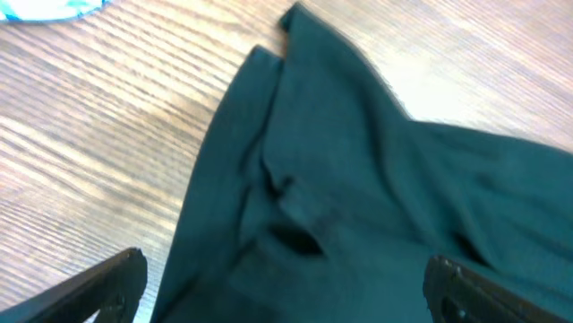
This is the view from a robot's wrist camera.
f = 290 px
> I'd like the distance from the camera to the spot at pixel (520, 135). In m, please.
About 0.228 meters
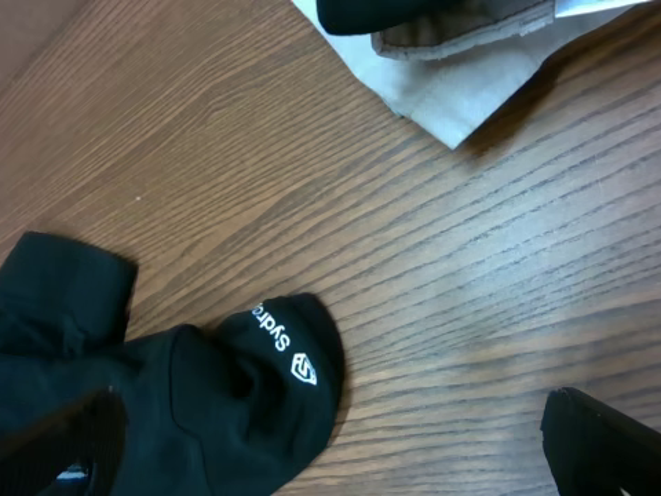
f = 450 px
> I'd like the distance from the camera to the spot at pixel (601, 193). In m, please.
About 0.206 meters
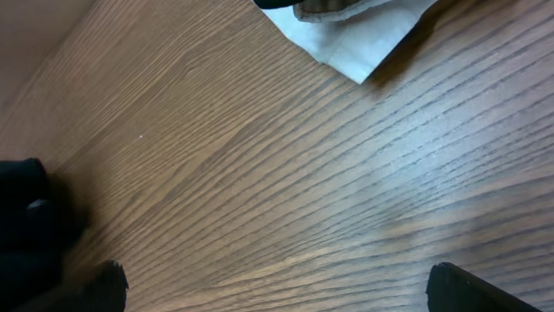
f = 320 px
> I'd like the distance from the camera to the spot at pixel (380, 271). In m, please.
About 0.226 meters
